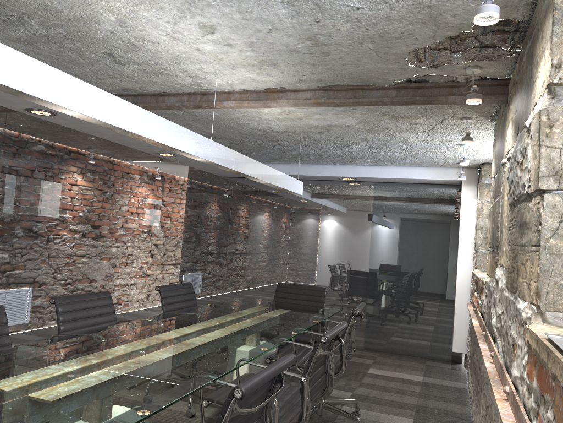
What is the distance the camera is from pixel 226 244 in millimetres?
6541

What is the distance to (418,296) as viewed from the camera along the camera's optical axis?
5.66m

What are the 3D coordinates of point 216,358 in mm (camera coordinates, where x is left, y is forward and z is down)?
(281, 2124, 641)

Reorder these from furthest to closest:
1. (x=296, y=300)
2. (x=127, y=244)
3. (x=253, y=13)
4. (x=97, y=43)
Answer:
(x=127, y=244) > (x=296, y=300) > (x=97, y=43) > (x=253, y=13)

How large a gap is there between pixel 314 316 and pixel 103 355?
1.78 metres

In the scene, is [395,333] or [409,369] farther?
[395,333]

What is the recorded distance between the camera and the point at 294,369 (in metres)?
4.21

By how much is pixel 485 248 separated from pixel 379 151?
56.4 inches

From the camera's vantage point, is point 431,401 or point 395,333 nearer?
point 431,401

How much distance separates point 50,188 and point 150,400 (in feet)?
11.5

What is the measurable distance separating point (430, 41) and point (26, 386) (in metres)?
2.04

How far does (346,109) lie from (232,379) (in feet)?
6.44

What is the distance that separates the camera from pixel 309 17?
1.97m

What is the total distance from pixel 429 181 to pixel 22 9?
445 centimetres

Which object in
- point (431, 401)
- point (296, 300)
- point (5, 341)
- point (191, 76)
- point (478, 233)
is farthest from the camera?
point (478, 233)

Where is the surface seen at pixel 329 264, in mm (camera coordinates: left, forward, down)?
(-598, 6061, 653)

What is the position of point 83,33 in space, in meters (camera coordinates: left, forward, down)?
(0.94, 2.33, -0.85)

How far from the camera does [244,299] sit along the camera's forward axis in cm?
414

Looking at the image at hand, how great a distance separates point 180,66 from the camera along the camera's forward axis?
106 inches

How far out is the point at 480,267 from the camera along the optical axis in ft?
15.8

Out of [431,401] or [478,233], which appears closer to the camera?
[431,401]

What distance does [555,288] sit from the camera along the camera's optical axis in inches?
53.3

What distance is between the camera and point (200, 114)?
3.74m
